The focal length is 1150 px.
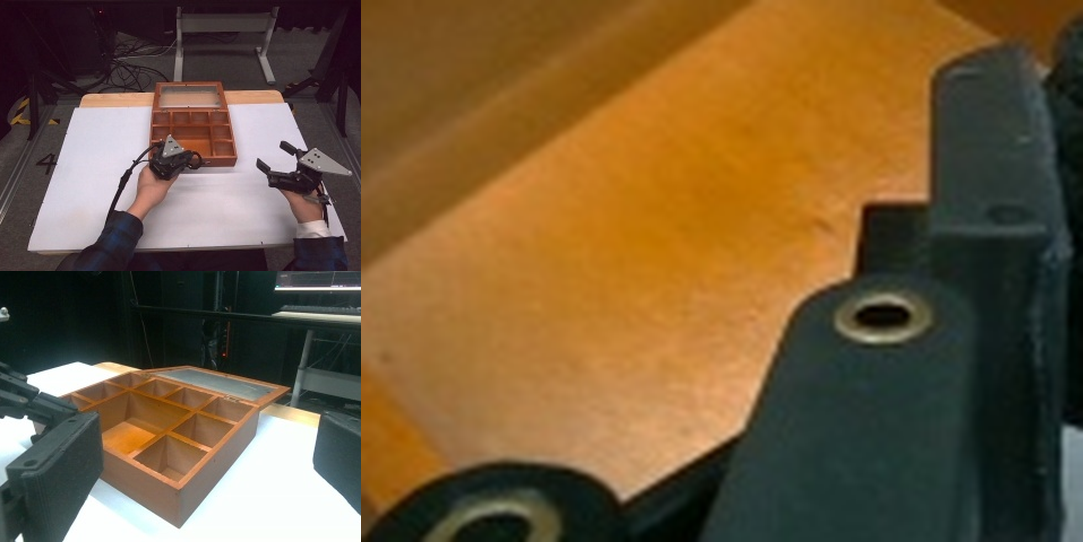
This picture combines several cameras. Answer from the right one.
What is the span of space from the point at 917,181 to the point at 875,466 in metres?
0.14

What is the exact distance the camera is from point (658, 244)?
201 mm

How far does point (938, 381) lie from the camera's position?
6.9 cm

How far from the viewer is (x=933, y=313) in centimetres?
7.5

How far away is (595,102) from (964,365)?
161 millimetres

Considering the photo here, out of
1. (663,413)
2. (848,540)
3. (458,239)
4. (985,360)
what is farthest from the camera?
(458,239)

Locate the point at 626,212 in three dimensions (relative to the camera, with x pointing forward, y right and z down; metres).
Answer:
(0.206, -0.015, -0.010)

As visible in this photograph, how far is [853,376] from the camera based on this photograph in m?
0.07

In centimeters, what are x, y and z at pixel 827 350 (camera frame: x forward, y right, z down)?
(7.4, 0.7, 0.5)

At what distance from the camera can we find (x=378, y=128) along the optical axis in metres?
0.21

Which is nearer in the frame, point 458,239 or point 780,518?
point 780,518

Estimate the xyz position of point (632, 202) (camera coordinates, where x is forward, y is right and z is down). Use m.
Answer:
(0.208, -0.015, -0.012)

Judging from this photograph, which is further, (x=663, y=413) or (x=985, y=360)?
(x=663, y=413)

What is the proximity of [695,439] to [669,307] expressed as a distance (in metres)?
0.03

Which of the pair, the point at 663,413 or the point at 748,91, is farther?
the point at 748,91

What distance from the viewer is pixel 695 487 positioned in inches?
3.09

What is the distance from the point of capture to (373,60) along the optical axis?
0.676ft

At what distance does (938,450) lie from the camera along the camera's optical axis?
6.4 centimetres

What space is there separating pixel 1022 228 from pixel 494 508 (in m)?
0.04

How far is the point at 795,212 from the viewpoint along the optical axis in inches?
7.81

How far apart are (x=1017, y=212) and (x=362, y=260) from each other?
153 millimetres

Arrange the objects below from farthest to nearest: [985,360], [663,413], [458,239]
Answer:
[458,239], [663,413], [985,360]
